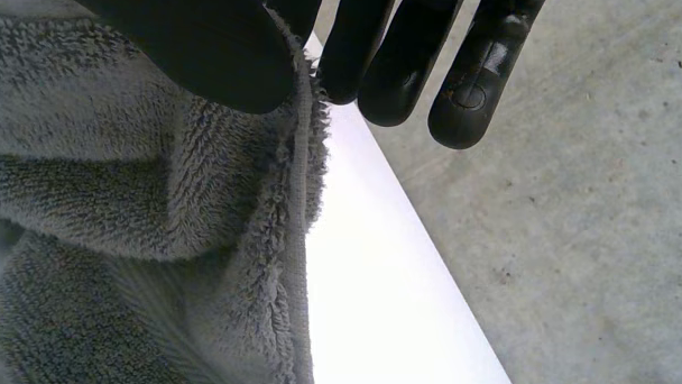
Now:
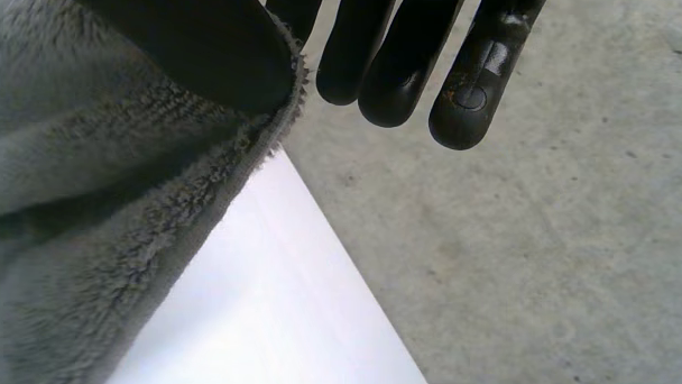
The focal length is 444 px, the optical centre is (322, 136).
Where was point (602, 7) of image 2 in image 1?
out of view
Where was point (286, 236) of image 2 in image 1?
[443, 335]
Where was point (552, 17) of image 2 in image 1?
out of view
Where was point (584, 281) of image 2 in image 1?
out of view
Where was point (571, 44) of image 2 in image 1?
out of view
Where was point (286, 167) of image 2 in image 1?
[433, 255]
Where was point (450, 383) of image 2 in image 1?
out of view
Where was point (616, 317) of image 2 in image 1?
out of view
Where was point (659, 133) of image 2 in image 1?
out of view
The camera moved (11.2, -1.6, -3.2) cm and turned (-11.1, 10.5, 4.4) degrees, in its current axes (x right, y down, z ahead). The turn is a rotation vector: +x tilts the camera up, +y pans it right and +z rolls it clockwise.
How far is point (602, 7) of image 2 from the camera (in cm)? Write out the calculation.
Same point in image 1: out of view, so can't triangulate
Depth ≈ 60.3 cm
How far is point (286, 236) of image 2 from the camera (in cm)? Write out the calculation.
Same point in image 1: (443, 335)
Lens distortion: small
Without the rotation = (443, 335) rotated by (11.1, -10.5, -4.4) degrees = (364, 228)
Disparity in x = 364 - 286 = 78 px
Pixels from centre = 364 - 322 = 42 px
Depth = (focal length × move right - pixels from centre × move ahead) / disparity = (444 × 11.2 - 42 × (-3.2)) / 78 = (4972.8 - (-134.4)) / 78 = 5107.2 / 78 = 65.5 cm
